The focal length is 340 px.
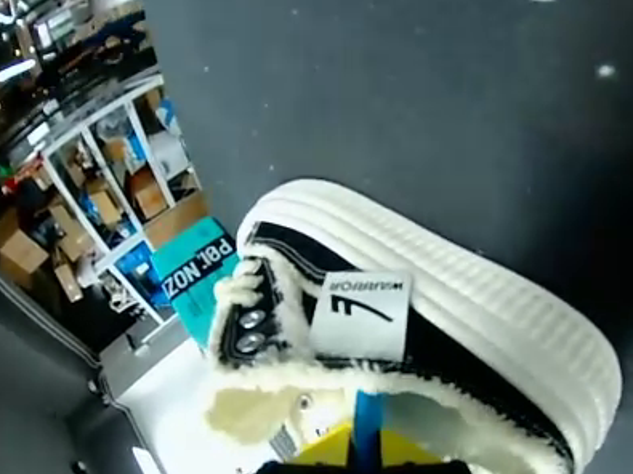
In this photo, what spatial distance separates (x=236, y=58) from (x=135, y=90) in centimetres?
246.0

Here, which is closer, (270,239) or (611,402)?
(611,402)

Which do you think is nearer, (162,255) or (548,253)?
(548,253)

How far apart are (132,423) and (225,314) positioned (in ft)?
14.213

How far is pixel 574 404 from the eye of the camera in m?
0.070

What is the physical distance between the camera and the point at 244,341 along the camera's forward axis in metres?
0.137

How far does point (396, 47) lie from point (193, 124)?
14.24 inches

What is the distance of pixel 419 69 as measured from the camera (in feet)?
0.331

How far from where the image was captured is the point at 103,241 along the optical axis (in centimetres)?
254.1

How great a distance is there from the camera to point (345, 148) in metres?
0.164

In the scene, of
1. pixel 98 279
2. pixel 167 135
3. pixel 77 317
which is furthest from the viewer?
pixel 77 317

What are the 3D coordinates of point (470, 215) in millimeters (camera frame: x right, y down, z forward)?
(57, -10, 116)

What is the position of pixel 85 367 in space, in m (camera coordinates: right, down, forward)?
(-3.143, 1.504, 3.453)

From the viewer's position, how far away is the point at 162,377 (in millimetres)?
3672

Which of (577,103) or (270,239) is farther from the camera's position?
(270,239)

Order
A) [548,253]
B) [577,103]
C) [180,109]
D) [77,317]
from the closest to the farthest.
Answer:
[577,103], [548,253], [180,109], [77,317]

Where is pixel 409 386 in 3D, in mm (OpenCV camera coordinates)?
(30, 48, 98)

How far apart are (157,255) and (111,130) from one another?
214.2 cm

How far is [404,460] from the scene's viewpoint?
0.073 metres

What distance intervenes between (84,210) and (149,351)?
7.290 ft

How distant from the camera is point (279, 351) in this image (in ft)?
0.410

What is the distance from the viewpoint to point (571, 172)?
0.072 meters

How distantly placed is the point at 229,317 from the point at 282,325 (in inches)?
1.31
